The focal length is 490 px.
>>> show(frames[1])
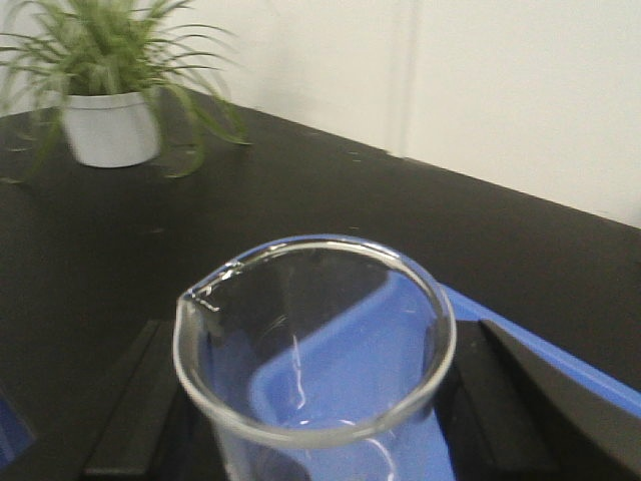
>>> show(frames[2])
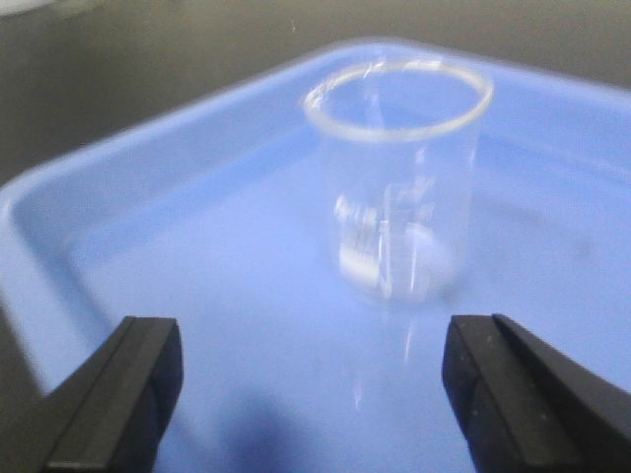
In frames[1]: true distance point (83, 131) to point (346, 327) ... 0.818 metres
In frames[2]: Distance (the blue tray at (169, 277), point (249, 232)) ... 0.041 metres
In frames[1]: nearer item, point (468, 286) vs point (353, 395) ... point (353, 395)
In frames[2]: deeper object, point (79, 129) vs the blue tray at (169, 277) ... point (79, 129)
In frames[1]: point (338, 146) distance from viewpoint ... 0.975 metres
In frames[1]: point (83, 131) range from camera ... 0.825 metres
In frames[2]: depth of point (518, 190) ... 0.233 metres
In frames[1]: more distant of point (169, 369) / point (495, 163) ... point (495, 163)
